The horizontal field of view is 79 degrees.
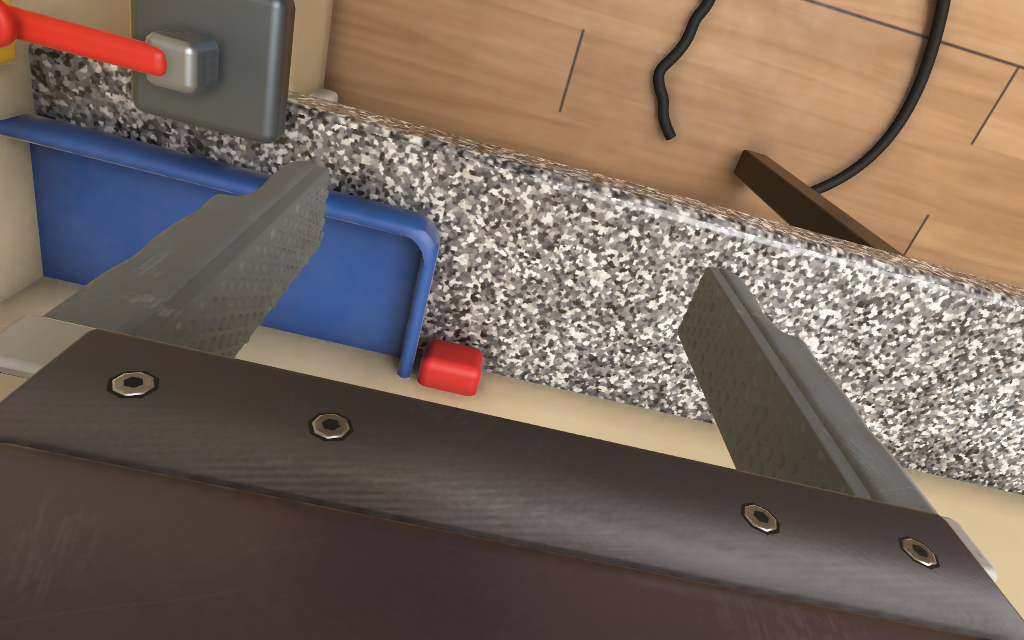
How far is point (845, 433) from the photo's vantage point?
11.8cm

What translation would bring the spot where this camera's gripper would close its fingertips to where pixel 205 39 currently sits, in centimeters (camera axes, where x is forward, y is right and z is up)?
(16.7, -17.3, 13.8)

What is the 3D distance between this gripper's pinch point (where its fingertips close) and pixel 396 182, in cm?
29.0

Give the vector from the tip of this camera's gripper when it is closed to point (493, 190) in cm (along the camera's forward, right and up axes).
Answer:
(26.8, -1.4, 7.4)

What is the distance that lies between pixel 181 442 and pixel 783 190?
1051 millimetres

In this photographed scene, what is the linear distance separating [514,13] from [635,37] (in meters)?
0.213

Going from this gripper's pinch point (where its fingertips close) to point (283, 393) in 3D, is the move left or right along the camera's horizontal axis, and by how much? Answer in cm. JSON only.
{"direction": "left", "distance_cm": 2.6}

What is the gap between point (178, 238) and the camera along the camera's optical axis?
0.381 ft

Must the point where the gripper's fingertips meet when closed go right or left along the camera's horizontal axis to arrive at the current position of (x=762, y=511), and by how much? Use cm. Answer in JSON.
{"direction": "right", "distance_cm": 2.9}

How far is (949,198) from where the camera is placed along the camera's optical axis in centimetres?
121.4

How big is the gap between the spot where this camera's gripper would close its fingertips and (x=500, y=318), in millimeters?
319

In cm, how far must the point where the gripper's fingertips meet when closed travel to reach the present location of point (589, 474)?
11.9

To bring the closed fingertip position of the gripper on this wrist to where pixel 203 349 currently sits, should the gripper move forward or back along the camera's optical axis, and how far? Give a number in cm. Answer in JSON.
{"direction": "back", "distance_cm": 7.6}

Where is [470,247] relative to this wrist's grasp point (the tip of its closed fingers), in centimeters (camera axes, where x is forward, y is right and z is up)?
(28.9, -3.2, 3.6)

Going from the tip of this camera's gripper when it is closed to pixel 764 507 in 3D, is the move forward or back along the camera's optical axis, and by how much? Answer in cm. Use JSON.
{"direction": "back", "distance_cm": 10.9}

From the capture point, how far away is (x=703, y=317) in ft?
0.580

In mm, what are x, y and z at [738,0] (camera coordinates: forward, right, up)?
(1058, 382, 539)

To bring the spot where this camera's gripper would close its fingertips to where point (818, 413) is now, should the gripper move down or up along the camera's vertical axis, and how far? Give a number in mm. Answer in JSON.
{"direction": "down", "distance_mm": 37}

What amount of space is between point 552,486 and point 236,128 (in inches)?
15.54

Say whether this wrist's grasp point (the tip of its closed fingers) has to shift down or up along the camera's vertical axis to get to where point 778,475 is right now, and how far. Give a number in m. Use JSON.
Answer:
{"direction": "down", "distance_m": 0.050}
